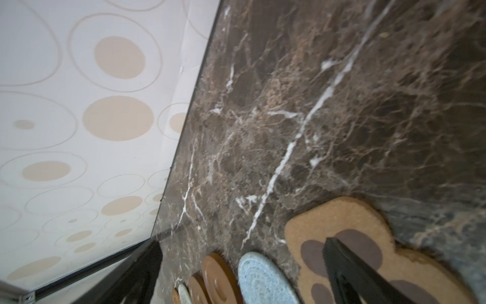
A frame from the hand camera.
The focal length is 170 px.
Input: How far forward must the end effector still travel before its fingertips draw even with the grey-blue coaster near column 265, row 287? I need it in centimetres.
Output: 5.3
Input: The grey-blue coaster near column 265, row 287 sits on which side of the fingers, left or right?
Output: right
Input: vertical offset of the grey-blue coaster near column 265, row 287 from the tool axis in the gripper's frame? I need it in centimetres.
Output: down: 14.5
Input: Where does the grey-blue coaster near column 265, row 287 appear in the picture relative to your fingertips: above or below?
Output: below
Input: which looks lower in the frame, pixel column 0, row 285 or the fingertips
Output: pixel column 0, row 285
